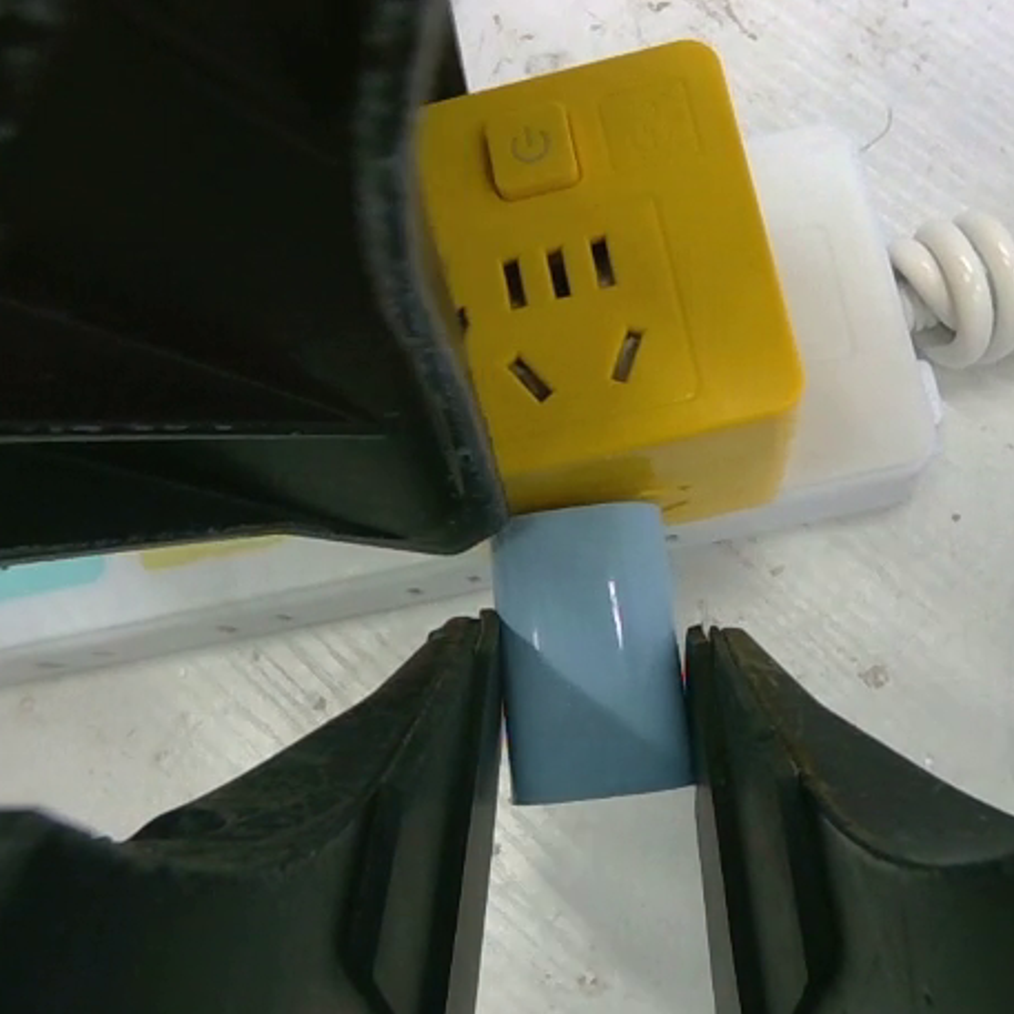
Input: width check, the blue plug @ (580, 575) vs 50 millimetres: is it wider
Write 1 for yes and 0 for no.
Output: 0
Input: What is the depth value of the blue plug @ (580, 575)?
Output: 13.6 centimetres.
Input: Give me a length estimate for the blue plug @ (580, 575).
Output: 4.0 centimetres.
